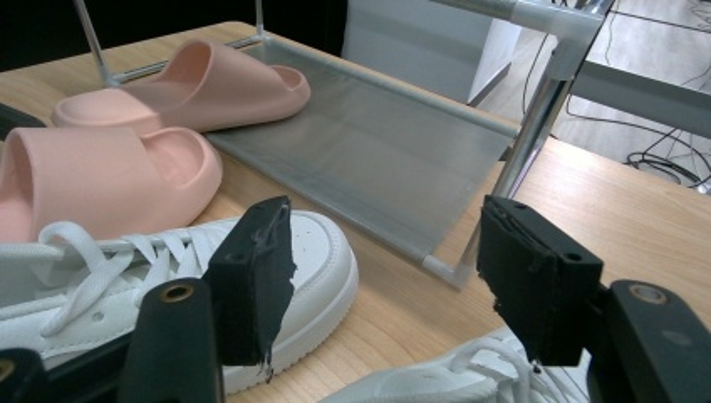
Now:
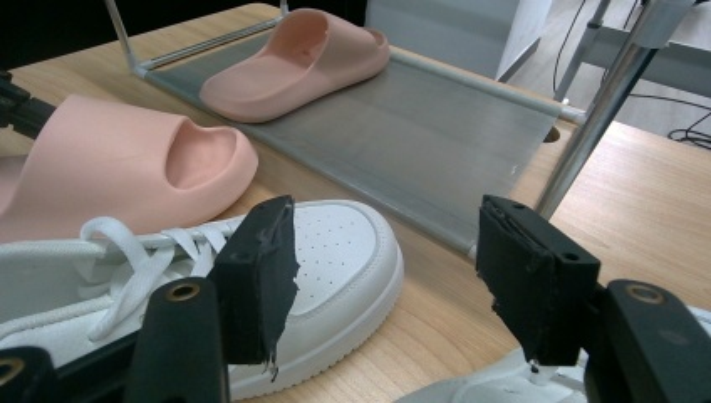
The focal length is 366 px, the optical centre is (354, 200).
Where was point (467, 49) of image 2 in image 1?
[441, 71]
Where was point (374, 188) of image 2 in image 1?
[337, 201]
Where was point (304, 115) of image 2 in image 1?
[273, 130]
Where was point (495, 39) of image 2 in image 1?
[468, 63]
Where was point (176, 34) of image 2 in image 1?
[152, 48]
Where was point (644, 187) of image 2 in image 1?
[588, 203]
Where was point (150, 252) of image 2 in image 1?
[108, 256]
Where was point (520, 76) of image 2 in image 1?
[492, 98]
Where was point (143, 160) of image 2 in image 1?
[108, 169]
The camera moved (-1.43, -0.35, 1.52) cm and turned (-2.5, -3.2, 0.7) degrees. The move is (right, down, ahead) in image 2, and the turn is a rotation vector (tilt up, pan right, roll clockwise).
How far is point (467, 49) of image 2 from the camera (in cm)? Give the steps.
Match in image 1: (441, 71)
Lens distortion: small
Corrected for the turn = (441, 71) rotated by (2.5, 3.2, -0.7) degrees = (463, 49)
Disparity in x = 463 - 467 = -4 px, too small to triangulate
Estimated depth ≈ 167.8 cm
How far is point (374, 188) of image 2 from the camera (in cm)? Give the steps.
Match in image 1: (337, 201)
Lens distortion: small
Corrected for the turn = (337, 201) rotated by (2.5, 3.2, -0.7) degrees = (357, 185)
Disparity in x = 357 - 374 = -17 px
Pixels from centre = 357 - 354 = 3 px
Depth = (focal length · move right - pixels from centre · move ahead) / disparity = (366 · (-1.43) - 3 · 1.52) / (-17) = (-523.38 - 4.56) / (-17) = -527.94 / (-17) = 31.1 cm
